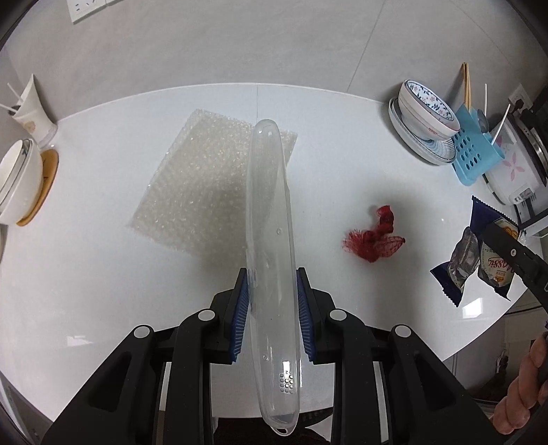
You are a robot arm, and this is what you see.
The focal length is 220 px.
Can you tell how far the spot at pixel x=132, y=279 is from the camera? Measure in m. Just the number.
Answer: 0.217
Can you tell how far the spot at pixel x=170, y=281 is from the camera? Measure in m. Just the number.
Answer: 0.224
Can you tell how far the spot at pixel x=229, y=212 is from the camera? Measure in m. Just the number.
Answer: 0.263
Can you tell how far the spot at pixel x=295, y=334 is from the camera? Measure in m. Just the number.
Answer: 0.117
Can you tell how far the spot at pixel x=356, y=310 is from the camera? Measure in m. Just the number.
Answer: 0.238
